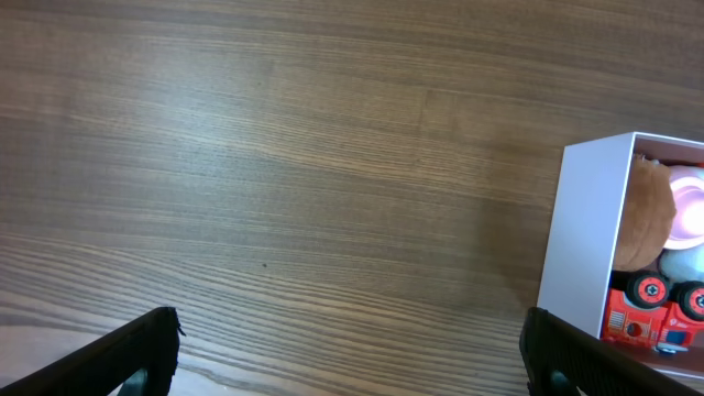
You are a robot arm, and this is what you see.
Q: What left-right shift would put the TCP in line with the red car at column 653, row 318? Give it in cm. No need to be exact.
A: Right by 27 cm
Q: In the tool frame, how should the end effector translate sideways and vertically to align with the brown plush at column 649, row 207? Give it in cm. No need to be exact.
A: Right by 25 cm, down by 6 cm
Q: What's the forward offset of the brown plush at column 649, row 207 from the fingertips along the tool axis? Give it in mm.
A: 189 mm
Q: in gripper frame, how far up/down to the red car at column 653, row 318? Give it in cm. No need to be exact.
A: Down by 17 cm
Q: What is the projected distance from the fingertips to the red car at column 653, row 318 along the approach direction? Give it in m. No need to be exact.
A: 0.17 m
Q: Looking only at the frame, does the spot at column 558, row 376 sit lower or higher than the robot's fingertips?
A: Lower
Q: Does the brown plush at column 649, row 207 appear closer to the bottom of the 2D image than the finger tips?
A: No
